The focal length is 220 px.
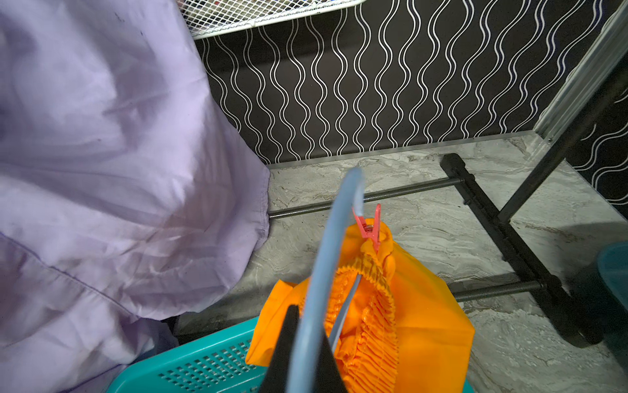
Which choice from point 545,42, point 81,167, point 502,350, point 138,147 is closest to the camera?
point 81,167

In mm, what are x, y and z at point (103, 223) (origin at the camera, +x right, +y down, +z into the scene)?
(-147, 22, 160)

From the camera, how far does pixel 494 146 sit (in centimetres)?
48.8

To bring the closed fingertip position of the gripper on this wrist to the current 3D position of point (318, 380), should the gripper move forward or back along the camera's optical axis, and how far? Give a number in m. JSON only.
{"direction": "back", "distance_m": 0.036}

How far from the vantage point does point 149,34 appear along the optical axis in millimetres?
207

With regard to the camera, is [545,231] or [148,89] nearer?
[148,89]

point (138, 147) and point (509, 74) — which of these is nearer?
point (138, 147)

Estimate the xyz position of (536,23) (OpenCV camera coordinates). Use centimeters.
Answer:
(40.6, -27.5, 38.3)

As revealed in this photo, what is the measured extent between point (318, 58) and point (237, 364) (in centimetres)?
47.2

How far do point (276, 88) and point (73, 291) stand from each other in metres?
0.406

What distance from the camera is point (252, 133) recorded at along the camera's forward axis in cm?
51.8

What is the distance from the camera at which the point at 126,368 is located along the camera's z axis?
0.246 metres

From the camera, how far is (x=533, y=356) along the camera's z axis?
10.80 inches

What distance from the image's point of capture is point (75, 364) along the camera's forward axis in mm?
193

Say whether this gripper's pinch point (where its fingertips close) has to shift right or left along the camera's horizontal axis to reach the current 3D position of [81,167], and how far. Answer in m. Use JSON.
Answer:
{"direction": "left", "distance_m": 0.165}

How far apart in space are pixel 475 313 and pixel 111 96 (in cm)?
47.5

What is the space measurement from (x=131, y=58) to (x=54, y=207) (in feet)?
0.411

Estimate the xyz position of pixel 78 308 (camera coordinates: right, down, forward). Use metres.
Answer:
(-0.187, 0.089, 0.180)

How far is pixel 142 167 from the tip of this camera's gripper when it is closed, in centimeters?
18.6

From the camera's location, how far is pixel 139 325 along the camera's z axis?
0.806ft

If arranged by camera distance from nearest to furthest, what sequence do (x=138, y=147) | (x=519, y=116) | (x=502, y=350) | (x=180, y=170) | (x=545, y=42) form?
(x=138, y=147)
(x=180, y=170)
(x=502, y=350)
(x=545, y=42)
(x=519, y=116)

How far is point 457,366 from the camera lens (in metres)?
0.191

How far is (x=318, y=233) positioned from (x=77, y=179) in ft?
1.124

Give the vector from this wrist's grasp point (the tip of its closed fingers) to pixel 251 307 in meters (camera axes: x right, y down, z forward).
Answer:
(-0.090, 0.128, 0.270)

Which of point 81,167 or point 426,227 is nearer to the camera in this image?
point 81,167

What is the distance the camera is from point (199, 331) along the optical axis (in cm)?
35.2

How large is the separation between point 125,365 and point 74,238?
0.590ft
